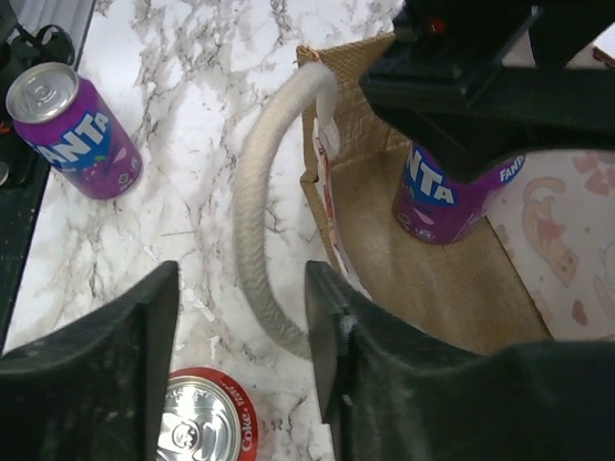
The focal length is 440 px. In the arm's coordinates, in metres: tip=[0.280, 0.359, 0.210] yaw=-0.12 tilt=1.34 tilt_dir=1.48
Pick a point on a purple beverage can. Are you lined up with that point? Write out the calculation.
Purple beverage can: pixel (439, 209)
Spot straight below the gripper: (279, 355)
Offset right in the picture ~ 0.112 m
Offset up in the picture ~ 0.079 m
Picture right, in the arm's axes = (cos(yaw), sin(yaw)) = (cos(-0.12), sin(-0.12)) = (0.993, -0.120)
Picture up, in the arm's axes = (-sin(yaw), cos(yaw)) = (0.120, 0.993)
Move = offset right * picture right + offset up * picture up = 0.112 * (0.993, -0.120) + 0.079 * (0.120, 0.993) = (0.121, 0.065) m
New position = tip + move = (0.280, 0.359) + (0.121, 0.065) = (0.401, 0.424) m
Length of the move = sqrt(0.121**2 + 0.065**2) = 0.137 m
Lined up (within 0.02 m)? 0.137 >= 0.02, so no
